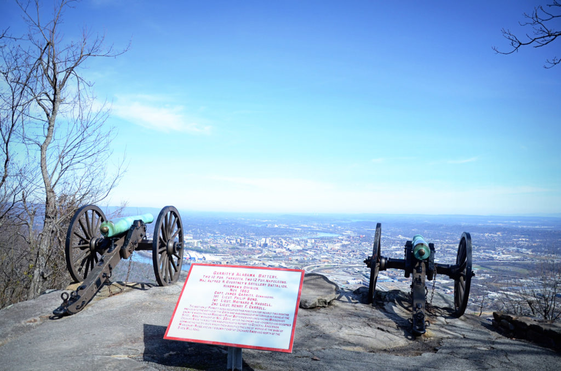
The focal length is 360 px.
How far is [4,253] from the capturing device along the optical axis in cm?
1176

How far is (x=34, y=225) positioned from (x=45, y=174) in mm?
2029

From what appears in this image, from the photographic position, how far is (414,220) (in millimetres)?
50531

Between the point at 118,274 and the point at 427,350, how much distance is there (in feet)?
30.1

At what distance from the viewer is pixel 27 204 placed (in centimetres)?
970

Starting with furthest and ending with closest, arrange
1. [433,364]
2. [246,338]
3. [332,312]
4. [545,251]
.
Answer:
1. [545,251]
2. [332,312]
3. [433,364]
4. [246,338]

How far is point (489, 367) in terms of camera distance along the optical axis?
4.81 metres

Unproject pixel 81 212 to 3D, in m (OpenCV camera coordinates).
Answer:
(-3.84, 0.52, 6.97)

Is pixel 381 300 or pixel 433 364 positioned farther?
pixel 381 300

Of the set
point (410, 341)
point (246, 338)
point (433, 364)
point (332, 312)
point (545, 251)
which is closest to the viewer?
point (246, 338)

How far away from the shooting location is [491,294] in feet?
36.1

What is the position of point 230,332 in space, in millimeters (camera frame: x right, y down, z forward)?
(-521, 1545, 3791)

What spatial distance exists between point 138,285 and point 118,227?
1.71 m

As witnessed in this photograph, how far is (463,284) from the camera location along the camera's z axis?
7.86m

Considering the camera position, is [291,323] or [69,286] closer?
[291,323]

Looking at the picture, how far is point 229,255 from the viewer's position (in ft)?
54.5

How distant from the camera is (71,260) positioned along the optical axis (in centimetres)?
683

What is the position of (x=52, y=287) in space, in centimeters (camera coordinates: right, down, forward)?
(-628, 280, 993)

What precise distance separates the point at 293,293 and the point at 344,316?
133 inches

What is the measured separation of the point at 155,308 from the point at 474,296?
381 inches

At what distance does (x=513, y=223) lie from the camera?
133 ft

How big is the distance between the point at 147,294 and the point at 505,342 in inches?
260

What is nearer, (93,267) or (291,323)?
(291,323)
